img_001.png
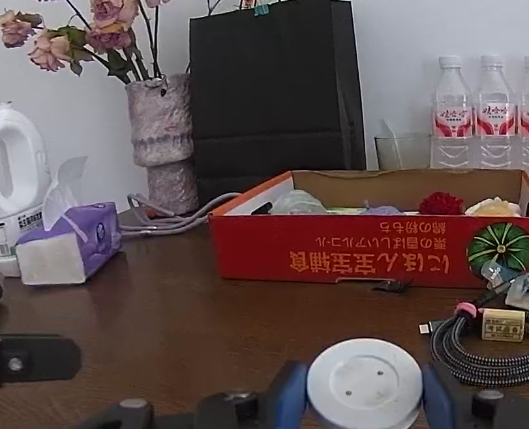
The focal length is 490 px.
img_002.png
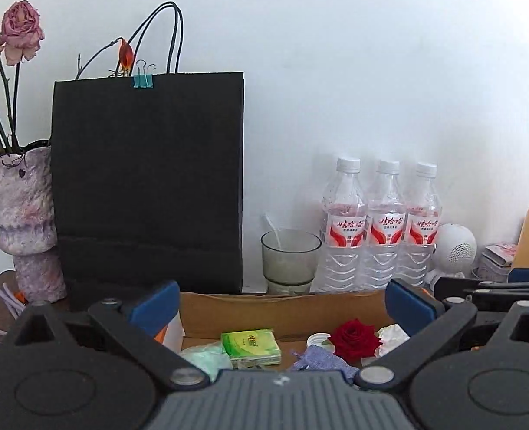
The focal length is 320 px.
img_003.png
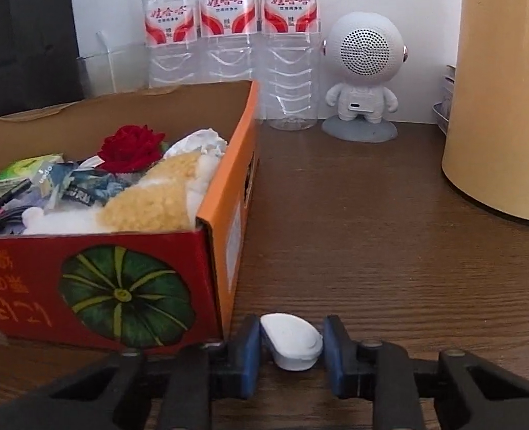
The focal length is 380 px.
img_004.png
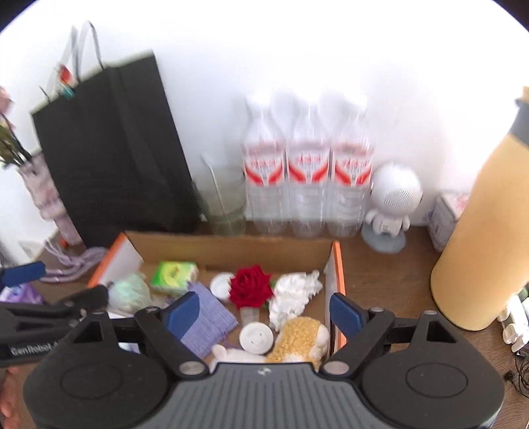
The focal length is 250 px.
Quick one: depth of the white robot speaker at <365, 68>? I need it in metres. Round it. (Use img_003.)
Approximately 0.34 meters
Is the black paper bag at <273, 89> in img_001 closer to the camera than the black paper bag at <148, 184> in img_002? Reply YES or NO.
NO
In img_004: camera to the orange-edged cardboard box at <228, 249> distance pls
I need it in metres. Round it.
Approximately 0.34 meters
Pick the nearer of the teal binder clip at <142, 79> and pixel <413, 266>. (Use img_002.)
The teal binder clip at <142, 79>
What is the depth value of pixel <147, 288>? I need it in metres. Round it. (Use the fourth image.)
Approximately 0.31 meters
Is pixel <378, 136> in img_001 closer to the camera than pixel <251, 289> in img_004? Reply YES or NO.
NO
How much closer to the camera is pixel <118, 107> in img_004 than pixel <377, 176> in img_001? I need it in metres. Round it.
0.42 meters
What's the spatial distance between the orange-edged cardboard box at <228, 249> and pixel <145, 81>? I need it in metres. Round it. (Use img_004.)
Approximately 0.27 meters
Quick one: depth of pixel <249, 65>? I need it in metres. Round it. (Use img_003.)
Approximately 0.37 meters
